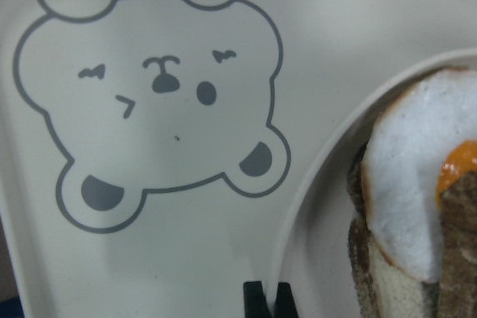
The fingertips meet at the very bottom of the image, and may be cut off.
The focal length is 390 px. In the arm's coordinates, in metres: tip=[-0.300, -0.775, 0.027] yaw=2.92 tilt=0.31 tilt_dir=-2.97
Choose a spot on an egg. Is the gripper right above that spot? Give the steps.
Egg: pixel (446, 116)
Where the gripper would land: (244, 288)
Error right in the image ≈ 0.073 m
Error up in the image ≈ 0.077 m
Image right, in the arm's axes = (cos(yaw), sin(yaw)) = (cos(2.92), sin(2.92)) = (-0.976, 0.220)
Image up, in the arm's axes = (-sin(yaw), cos(yaw)) = (-0.220, -0.976)
Move = error right × image right + error up × image up = 0.073 × (-0.976, 0.220) + 0.077 × (-0.220, -0.976) = (-0.088, -0.059) m
Target = tip + move = (-0.300, -0.775) + (-0.088, -0.059) = (-0.388, -0.834) m
Length of the move = √((-0.088)² + (-0.059)²) = 0.106 m
Lined up (within 0.02 m)? 0.106 ≥ 0.02, so no
